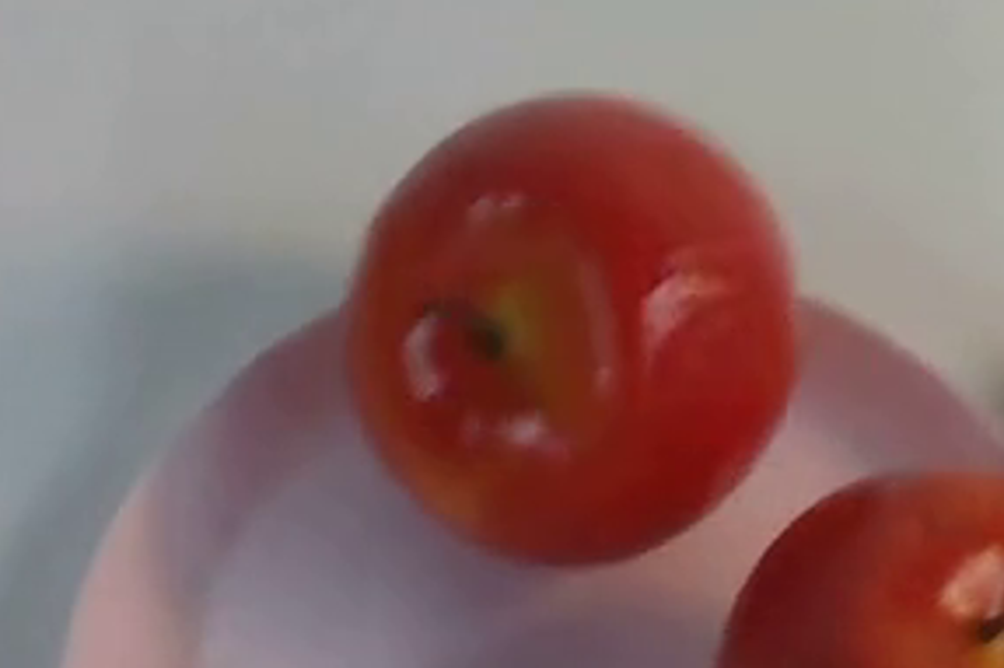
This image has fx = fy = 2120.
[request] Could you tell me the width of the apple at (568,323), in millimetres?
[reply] 74 mm
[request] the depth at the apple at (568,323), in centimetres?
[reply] 32.5 cm
